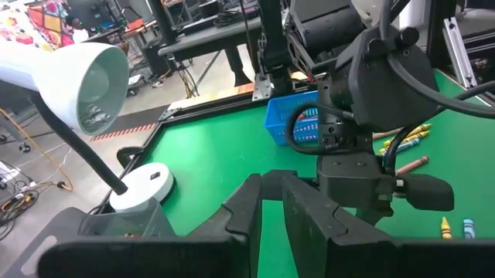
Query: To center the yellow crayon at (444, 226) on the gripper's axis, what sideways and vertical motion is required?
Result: right by 21.3 cm; down by 13.4 cm
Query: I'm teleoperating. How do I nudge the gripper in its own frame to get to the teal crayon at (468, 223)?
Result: right by 23.5 cm; down by 12.7 cm; forward by 13.5 cm
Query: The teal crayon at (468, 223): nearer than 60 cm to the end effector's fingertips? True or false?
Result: true
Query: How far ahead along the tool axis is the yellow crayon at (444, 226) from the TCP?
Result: 13.8 cm
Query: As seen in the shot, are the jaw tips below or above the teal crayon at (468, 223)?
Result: above
